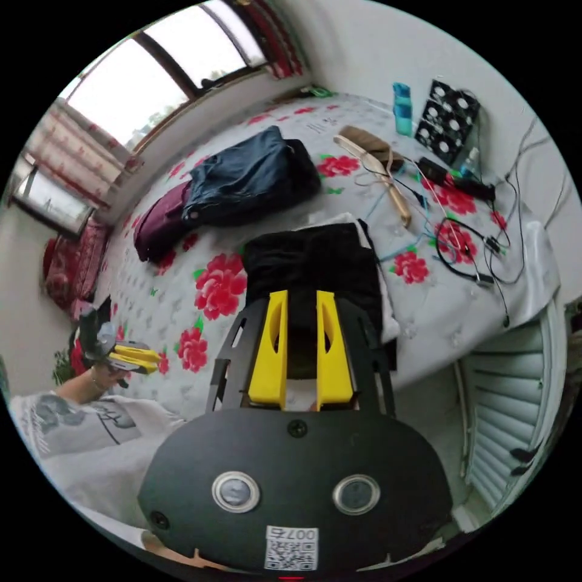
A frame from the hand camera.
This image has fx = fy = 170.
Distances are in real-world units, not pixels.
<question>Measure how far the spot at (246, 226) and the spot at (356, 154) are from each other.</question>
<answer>512 mm</answer>
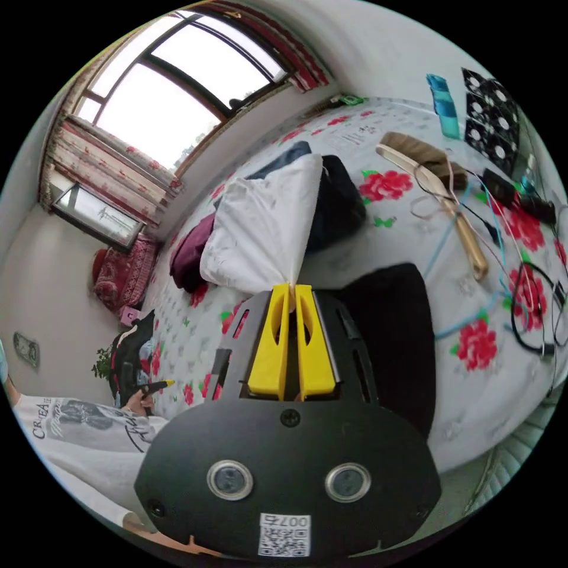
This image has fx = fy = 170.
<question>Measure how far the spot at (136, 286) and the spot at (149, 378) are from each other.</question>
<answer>1475 mm</answer>
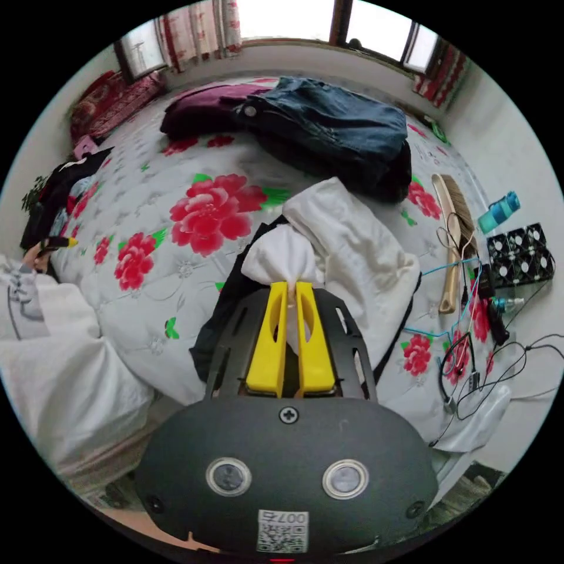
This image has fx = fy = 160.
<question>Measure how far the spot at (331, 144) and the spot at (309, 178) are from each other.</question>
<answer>125 mm</answer>
